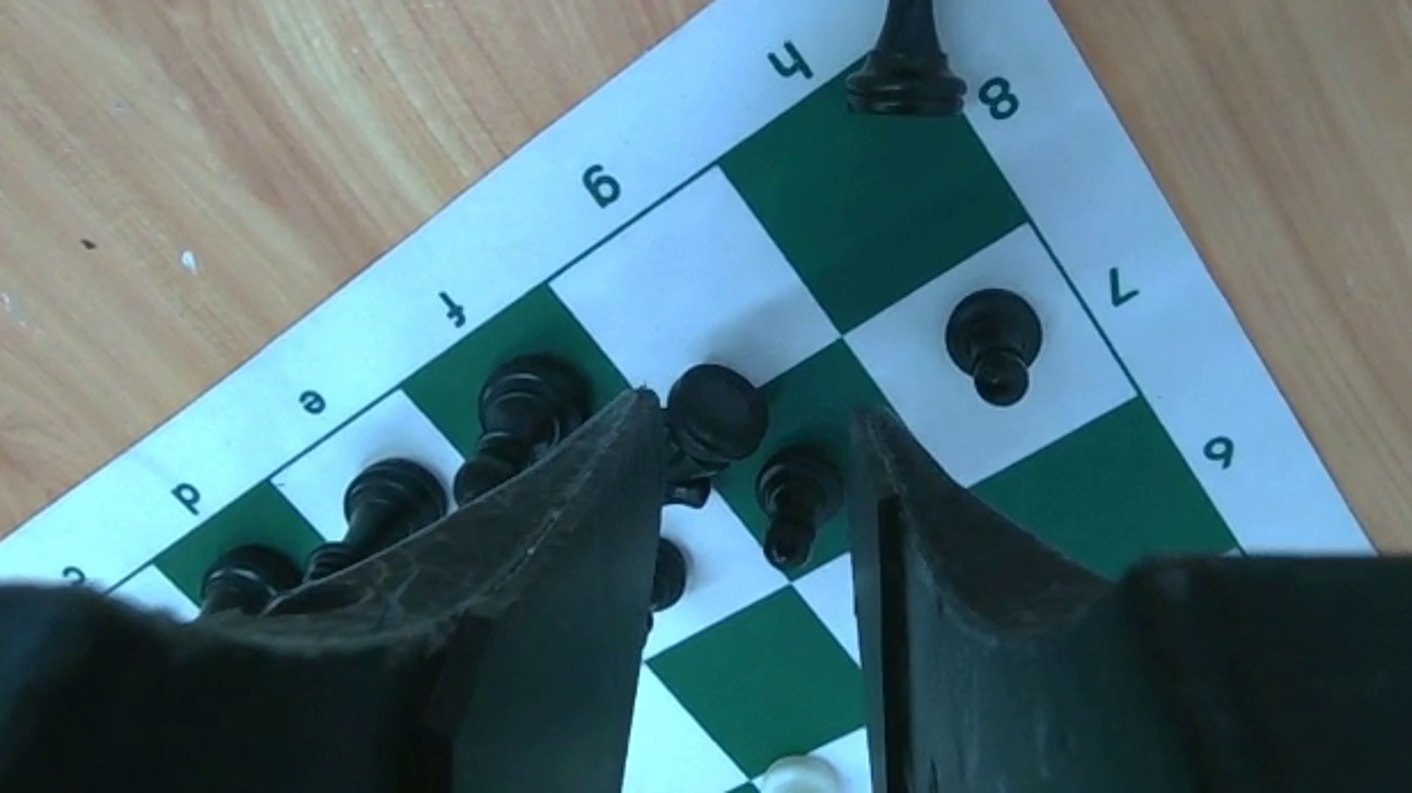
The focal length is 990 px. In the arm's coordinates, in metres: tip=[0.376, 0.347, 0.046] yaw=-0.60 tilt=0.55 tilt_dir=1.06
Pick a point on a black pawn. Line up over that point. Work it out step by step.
Black pawn: at (791, 500)
Where the gripper would land: (765, 354)
Gap right in the image ~ 0.005 m
Gap up in the image ~ -0.025 m
Image right, in the arm's axes = (cos(yaw), sin(yaw)) = (cos(-0.60), sin(-0.60)) = (0.825, -0.565)
Image up, in the arm's axes = (-sin(yaw), cos(yaw)) = (0.565, 0.825)
Move = gap right * image right + gap up * image up = 0.005 * (0.825, -0.565) + (-0.025) * (0.565, 0.825) = (-0.010, -0.023) m
Target = tip + move = (0.376, 0.347) + (-0.010, -0.023) = (0.366, 0.324) m
Length of the move = sqrt((-0.010)**2 + (-0.023)**2) = 0.025 m
Lined up before the move (within 0.02 m)? 0.025 >= 0.02, so no
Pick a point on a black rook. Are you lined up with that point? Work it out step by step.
Black rook: at (904, 28)
Where the gripper would land: (765, 354)
Gap right in the image ~ 0.023 m
Gap up in the image ~ 0.055 m
Image right, in the arm's axes = (cos(yaw), sin(yaw)) = (cos(-0.60), sin(-0.60)) = (0.825, -0.565)
Image up, in the arm's axes = (-sin(yaw), cos(yaw)) = (0.565, 0.825)
Move = gap right * image right + gap up * image up = 0.023 * (0.825, -0.565) + 0.055 * (0.565, 0.825) = (0.050, 0.032) m
Target = tip + move = (0.376, 0.347) + (0.050, 0.032) = (0.426, 0.379) m
Length of the move = sqrt(0.050**2 + 0.032**2) = 0.059 m
Lined up (within 0.02 m)? 0.059 >= 0.02, so no
